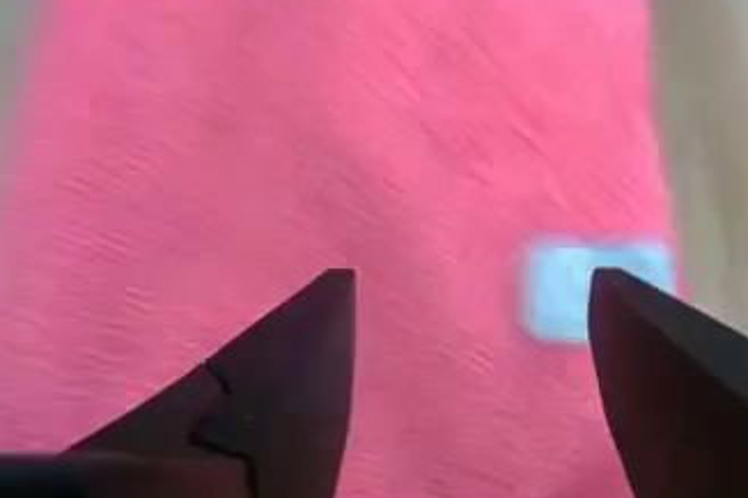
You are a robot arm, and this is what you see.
Q1. Before approaching the pink towel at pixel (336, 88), how far must I move horizontally and vertically to be lined up?
A1. To point right at the pink towel, I need to shift 2.9cm to the left and 1.2cm up.

Q2. Quick one: depth of the pink towel?
A2. Along the camera's viewing axis, the pink towel is 17.3cm out.

